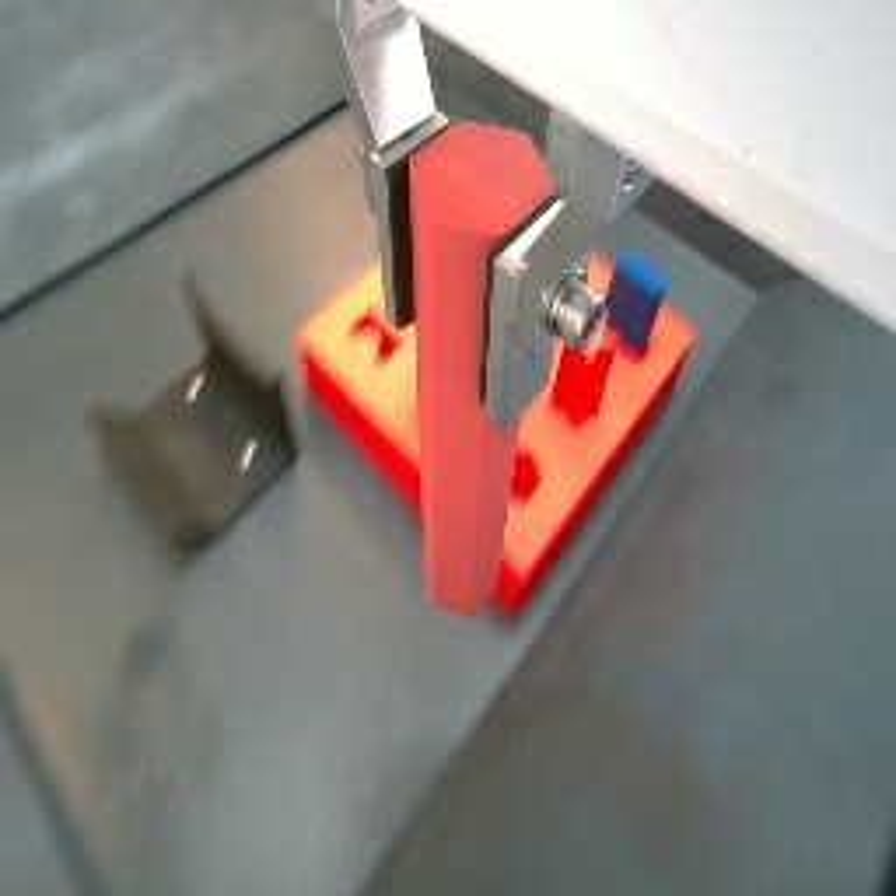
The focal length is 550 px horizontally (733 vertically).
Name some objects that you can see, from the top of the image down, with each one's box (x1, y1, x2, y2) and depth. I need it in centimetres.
1. red block with holes: [298, 270, 696, 616]; 41.7 cm
2. black metal bracket: [88, 273, 298, 553]; 43.2 cm

